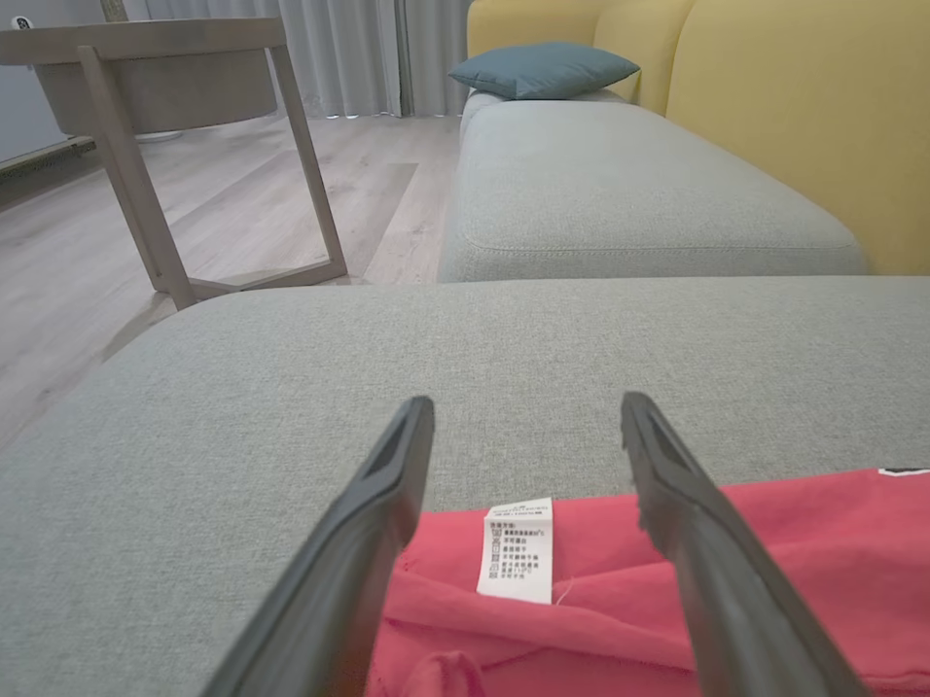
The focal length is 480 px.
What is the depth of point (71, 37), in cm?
61.3
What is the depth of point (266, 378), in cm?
29.2
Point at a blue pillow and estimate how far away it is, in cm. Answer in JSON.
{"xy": [545, 71], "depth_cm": 145.4}
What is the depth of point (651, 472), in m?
0.084
